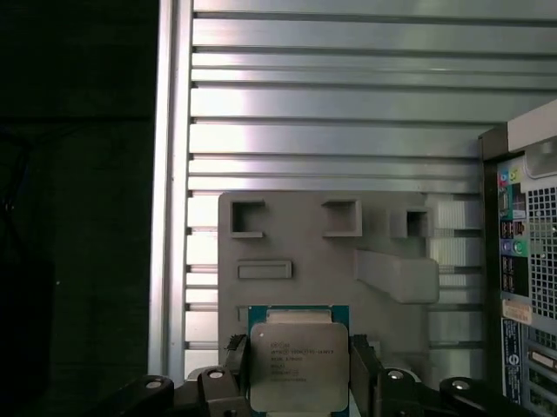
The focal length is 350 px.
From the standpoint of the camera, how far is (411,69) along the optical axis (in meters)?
0.379

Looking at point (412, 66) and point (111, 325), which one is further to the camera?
point (111, 325)

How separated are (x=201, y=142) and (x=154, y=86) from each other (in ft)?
3.183

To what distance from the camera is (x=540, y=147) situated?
1.004 ft

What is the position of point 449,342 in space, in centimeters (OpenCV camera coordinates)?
(18.3, 13.8, 36.4)

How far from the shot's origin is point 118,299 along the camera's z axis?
1157 millimetres

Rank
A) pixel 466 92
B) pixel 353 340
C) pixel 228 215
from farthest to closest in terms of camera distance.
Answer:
pixel 466 92, pixel 228 215, pixel 353 340

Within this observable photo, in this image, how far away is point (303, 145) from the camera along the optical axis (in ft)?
1.220

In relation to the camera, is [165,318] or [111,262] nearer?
[165,318]

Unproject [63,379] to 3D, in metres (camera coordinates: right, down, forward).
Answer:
(-0.719, 0.561, 1.148)

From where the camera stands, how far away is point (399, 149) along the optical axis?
373mm

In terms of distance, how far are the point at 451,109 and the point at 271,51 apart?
0.208m

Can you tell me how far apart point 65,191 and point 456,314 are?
124.4cm

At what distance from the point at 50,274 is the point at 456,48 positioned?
51.56 inches

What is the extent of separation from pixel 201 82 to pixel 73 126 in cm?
103.9

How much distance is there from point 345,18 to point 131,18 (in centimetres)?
112.3

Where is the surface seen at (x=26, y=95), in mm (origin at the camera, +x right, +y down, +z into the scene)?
(-881, -415, 1197)

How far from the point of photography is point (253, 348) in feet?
0.491

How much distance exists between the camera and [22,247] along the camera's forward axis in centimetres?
114.7

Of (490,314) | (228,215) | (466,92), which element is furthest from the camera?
(466,92)

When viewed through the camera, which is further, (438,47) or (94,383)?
(94,383)

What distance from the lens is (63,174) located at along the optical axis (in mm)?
1182

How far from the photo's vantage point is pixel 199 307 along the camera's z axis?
36.2 cm
